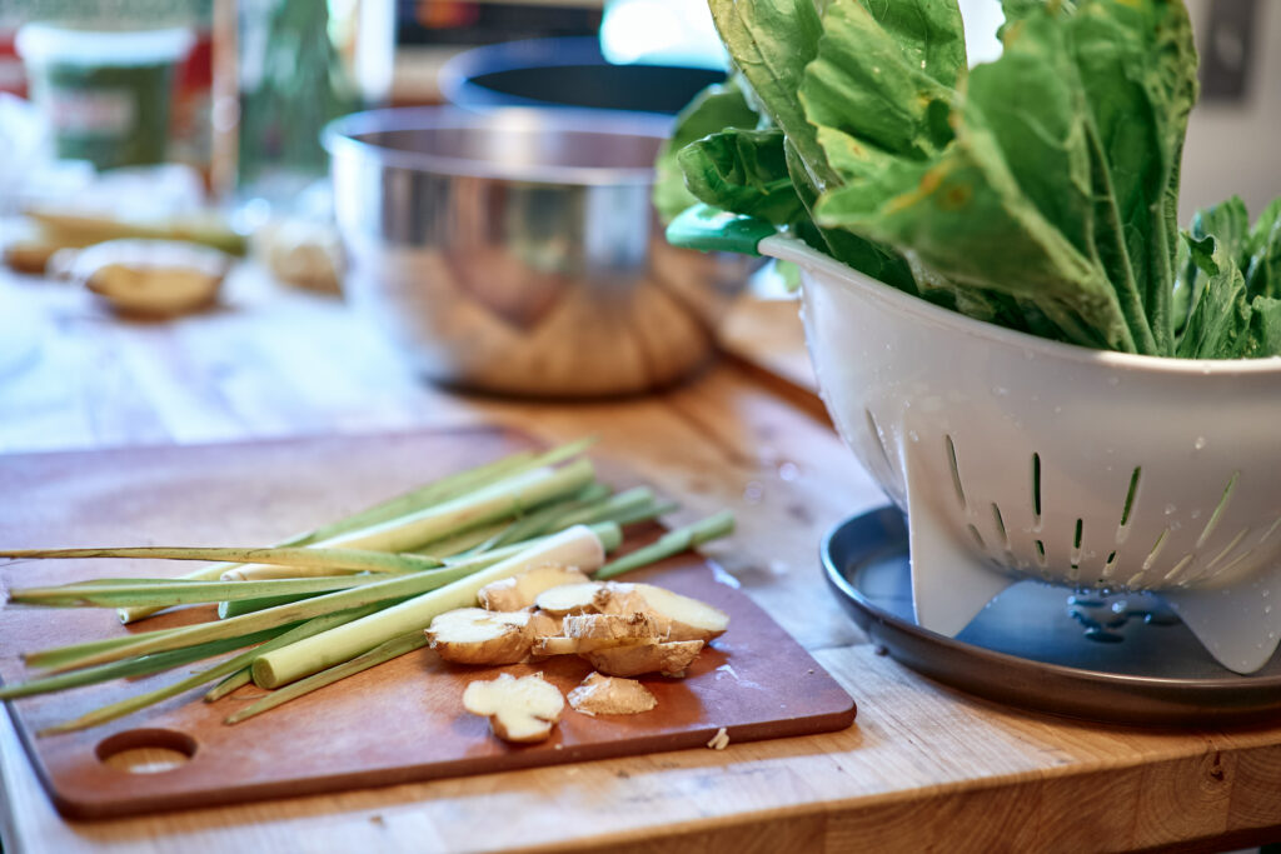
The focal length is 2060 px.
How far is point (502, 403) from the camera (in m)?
1.21
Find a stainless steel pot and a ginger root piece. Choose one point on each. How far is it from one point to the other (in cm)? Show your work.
Stainless steel pot: at (522, 250), depth ≈ 116.3 cm
Ginger root piece: at (638, 599), depth ≈ 84.0 cm
Difference in the image plane ≈ 18.3 cm
Depth difference = 116.3 - 84.0 = 32.3 cm
Distance = √(difference in the image plane² + depth difference²) = √(18.3² + 32.3²) = 37.1 cm
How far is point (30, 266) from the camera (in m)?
1.45
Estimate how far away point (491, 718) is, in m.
0.78
